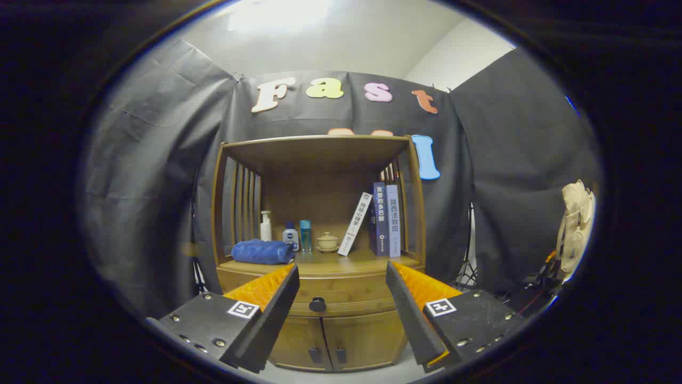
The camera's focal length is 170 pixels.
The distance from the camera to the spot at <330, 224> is 72.9 cm.
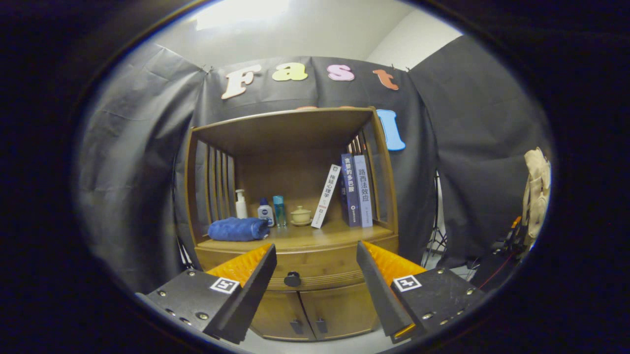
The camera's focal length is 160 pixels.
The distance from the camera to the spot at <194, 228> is 32.5 cm.
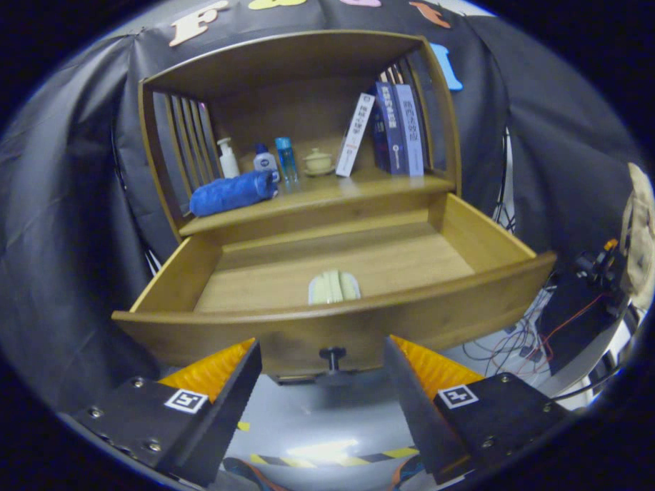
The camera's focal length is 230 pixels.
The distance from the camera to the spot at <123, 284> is 55.0 cm.
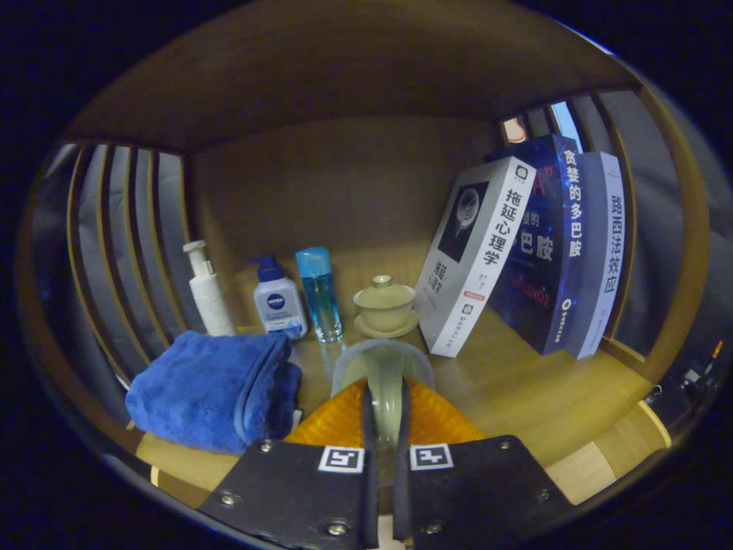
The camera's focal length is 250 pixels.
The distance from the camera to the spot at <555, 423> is 12.4 cm.
